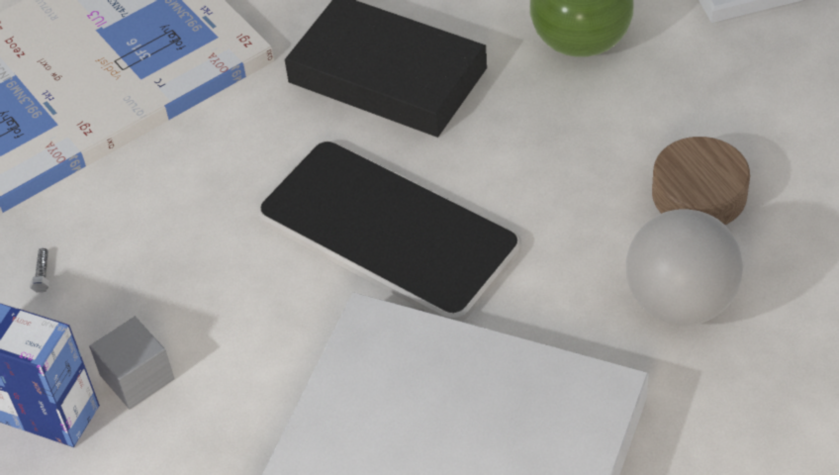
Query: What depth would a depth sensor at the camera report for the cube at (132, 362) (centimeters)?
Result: 89.8 cm
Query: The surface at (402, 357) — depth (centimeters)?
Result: 89.4 cm
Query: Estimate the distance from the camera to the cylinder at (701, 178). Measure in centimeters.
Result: 96.2 cm
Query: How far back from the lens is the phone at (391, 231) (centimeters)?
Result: 96.9 cm
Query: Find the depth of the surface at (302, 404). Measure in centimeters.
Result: 88.0 cm
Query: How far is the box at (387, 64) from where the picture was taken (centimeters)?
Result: 103.1 cm
